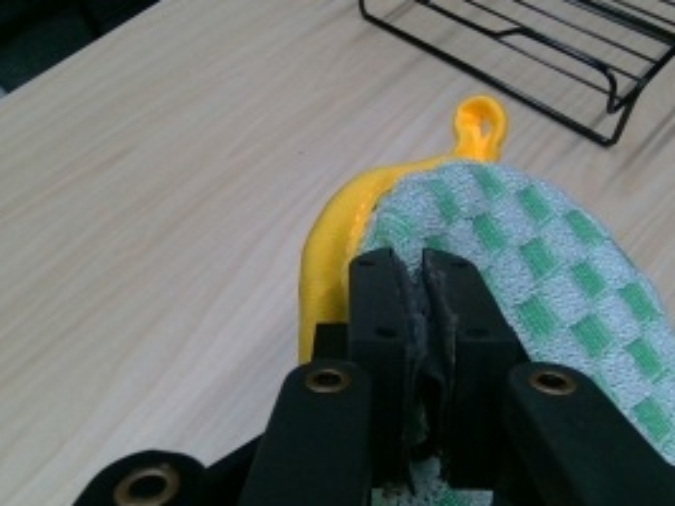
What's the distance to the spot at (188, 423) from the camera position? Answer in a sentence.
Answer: That's 9.8 in.
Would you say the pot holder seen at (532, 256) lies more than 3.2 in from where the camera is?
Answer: Yep.
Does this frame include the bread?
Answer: Nope.
